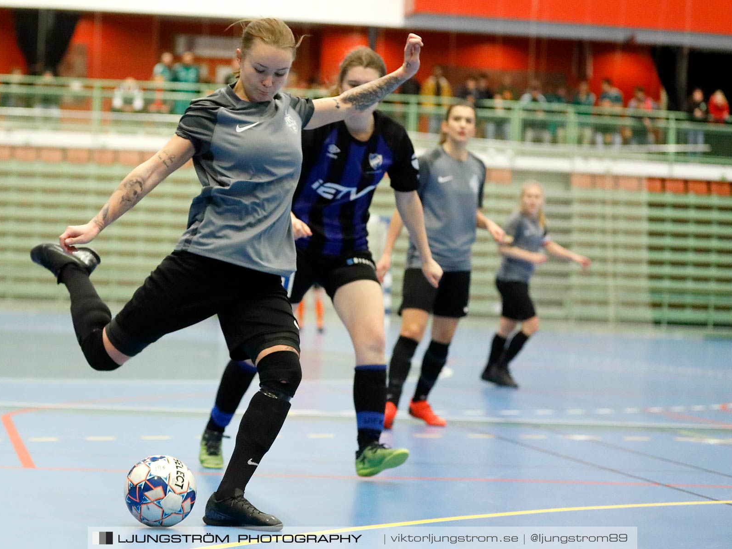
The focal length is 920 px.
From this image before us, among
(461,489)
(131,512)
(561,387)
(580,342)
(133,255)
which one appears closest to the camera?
(131,512)

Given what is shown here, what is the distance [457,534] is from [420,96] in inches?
575

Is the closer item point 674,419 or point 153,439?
point 153,439

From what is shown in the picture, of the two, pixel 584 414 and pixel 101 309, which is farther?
pixel 584 414

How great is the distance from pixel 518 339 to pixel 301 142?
16.7 ft

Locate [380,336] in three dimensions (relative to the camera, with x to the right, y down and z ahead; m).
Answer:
(0.07, 0.29, 4.29)

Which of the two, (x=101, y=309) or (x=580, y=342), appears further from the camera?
(x=580, y=342)

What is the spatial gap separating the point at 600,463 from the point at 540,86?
18.2 metres

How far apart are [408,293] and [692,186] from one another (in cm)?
1421

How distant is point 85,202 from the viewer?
17.8m

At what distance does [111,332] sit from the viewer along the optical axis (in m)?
3.38

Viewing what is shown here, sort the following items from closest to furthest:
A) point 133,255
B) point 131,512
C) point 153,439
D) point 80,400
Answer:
point 131,512 → point 153,439 → point 80,400 → point 133,255

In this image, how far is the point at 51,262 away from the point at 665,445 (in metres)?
3.60

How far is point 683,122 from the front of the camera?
57.1 ft

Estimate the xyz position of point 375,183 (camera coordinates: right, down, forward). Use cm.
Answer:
(5, -44, 443)

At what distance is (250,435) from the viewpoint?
10.7 feet

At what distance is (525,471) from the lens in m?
4.48

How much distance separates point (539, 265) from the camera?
62.6 feet

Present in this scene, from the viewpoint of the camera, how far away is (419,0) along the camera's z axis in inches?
769

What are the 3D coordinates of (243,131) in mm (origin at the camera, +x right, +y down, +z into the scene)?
(-427, -497, 3207)

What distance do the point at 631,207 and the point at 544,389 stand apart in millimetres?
11382

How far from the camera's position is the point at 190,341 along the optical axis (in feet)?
38.9

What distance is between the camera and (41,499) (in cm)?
356
